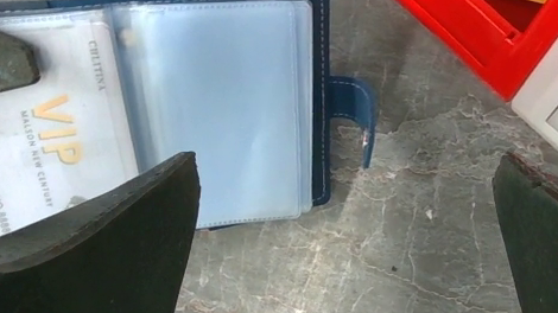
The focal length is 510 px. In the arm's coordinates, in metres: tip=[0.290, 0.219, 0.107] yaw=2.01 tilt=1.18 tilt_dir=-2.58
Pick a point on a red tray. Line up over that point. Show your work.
Red tray: at (499, 29)
Spot straight below the gripper: (406, 196)
Error right in the picture ≈ 0.046 m
Error up in the picture ≈ 0.059 m
Picture right, in the arm's axes = (cos(yaw), sin(yaw)) = (cos(2.01), sin(2.01)) = (-0.425, 0.905)
Picture up, in the arm's axes = (-sin(yaw), cos(yaw)) = (-0.905, -0.425)
Move = error right × picture right + error up × picture up = 0.046 × (-0.425, 0.905) + 0.059 × (-0.905, -0.425) = (-0.073, 0.017) m
Goal = tip + move = (0.290, 0.219) + (-0.073, 0.017) = (0.217, 0.236) m
Distance to move = √((-0.073)² + 0.017²) = 0.075 m
Lined up before moving (within 0.02 m)? 0.075 ≥ 0.02, so no
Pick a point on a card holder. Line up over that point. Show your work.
Card holder: at (191, 72)
Spot straight below the gripper: (406, 196)
Error right in the picture ≈ -0.064 m
Error up in the picture ≈ 0.039 m
Picture right, in the arm's axes = (cos(yaw), sin(yaw)) = (cos(2.01), sin(2.01)) = (-0.425, 0.905)
Picture up, in the arm's axes = (-sin(yaw), cos(yaw)) = (-0.905, -0.425)
Move = error right × picture right + error up × picture up = -0.064 × (-0.425, 0.905) + 0.039 × (-0.905, -0.425) = (-0.008, -0.074) m
Goal = tip + move = (0.290, 0.219) + (-0.008, -0.074) = (0.282, 0.145) m
Distance to move = √((-0.008)² + (-0.074)²) = 0.074 m
Lined up before moving (within 0.02 m)? 0.074 ≥ 0.02, so no
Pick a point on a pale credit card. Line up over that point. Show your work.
Pale credit card: at (26, 149)
Spot straight below the gripper: (406, 196)
Error right in the picture ≈ -0.117 m
Error up in the picture ≈ 0.009 m
Picture right, in the arm's axes = (cos(yaw), sin(yaw)) = (cos(2.01), sin(2.01)) = (-0.425, 0.905)
Picture up, in the arm's axes = (-sin(yaw), cos(yaw)) = (-0.905, -0.425)
Move = error right × picture right + error up × picture up = -0.117 × (-0.425, 0.905) + 0.009 × (-0.905, -0.425) = (0.042, -0.110) m
Goal = tip + move = (0.290, 0.219) + (0.042, -0.110) = (0.332, 0.109) m
Distance to move = √(0.042² + (-0.110)²) = 0.118 m
Lined up before moving (within 0.02 m)? 0.118 ≥ 0.02, so no
